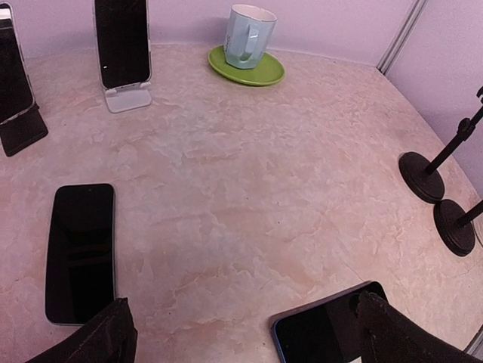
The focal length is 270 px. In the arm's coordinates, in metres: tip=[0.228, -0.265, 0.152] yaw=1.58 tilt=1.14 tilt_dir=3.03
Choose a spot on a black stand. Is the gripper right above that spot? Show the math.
Black stand: pixel (421, 177)
Where the gripper would land: (202, 339)
Offset right in the image ≈ 0.362 m
Offset up in the image ≈ 0.232 m
Image right, in the arm's axes = (cos(yaw), sin(yaw)) = (cos(1.58), sin(1.58)) = (-0.009, 1.000)
Image up, in the arm's axes = (-sin(yaw), cos(yaw)) = (-1.000, -0.009)
Move = offset right × image right + offset up × image up = 0.362 × (-0.009, 1.000) + 0.232 × (-1.000, -0.009) = (-0.235, 0.360) m
Target = tip + move = (0.228, -0.265) + (-0.235, 0.360) = (-0.007, 0.095) m
Length of the move = √((-0.235)² + 0.360²) = 0.430 m
Lined up (within 0.02 m)? 0.430 ≥ 0.02, so no
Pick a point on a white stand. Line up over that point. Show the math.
White stand: pixel (133, 96)
Where the gripper would land: (202, 339)
Offset right in the image ≈ -0.130 m
Offset up in the image ≈ 0.305 m
Image right, in the arm's axes = (cos(yaw), sin(yaw)) = (cos(1.58), sin(1.58)) = (-0.009, 1.000)
Image up, in the arm's axes = (-sin(yaw), cos(yaw)) = (-1.000, -0.009)
Move = offset right × image right + offset up × image up = -0.130 × (-0.009, 1.000) + 0.305 × (-1.000, -0.009) = (-0.304, -0.133) m
Target = tip + move = (0.228, -0.265) + (-0.304, -0.133) = (-0.076, -0.398) m
Length of the move = √((-0.304)² + (-0.133)²) = 0.332 m
Already lined up (within 0.02 m)? 0.332 ≥ 0.02, so no
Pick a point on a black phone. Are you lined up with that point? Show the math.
Black phone: pixel (318, 332)
Where the gripper would land: (202, 339)
Offset right in the image ≈ 0.110 m
Offset up in the image ≈ 0.004 m
Image right, in the arm's axes = (cos(yaw), sin(yaw)) = (cos(1.58), sin(1.58)) = (-0.009, 1.000)
Image up, in the arm's axes = (-sin(yaw), cos(yaw)) = (-1.000, -0.009)
Move = offset right × image right + offset up × image up = 0.110 × (-0.009, 1.000) + 0.004 × (-1.000, -0.009) = (-0.005, 0.110) m
Target = tip + move = (0.228, -0.265) + (-0.005, 0.110) = (0.223, -0.155) m
Length of the move = √((-0.005)² + 0.110²) = 0.110 m
Lined up (within 0.02 m)? 0.110 ≥ 0.02, so no
